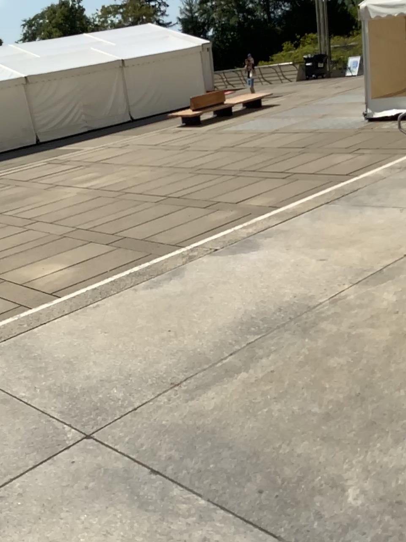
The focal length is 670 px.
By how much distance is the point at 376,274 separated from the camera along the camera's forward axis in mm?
3908

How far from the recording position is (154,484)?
2.34m

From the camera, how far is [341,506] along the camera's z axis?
2.08 m

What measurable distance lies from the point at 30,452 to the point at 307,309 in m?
1.64

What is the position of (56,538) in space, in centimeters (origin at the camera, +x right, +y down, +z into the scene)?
(-49, 88, 214)

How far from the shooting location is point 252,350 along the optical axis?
10.5 feet

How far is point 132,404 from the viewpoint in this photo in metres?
2.86

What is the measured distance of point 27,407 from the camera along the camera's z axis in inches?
119

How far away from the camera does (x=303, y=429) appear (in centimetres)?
253

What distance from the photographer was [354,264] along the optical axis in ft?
13.6

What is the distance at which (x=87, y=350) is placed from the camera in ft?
11.1

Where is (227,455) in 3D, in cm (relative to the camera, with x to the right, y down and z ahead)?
(9, 68, 244)

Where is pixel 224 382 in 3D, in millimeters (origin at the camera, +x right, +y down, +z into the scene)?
(95, 493, 2926)
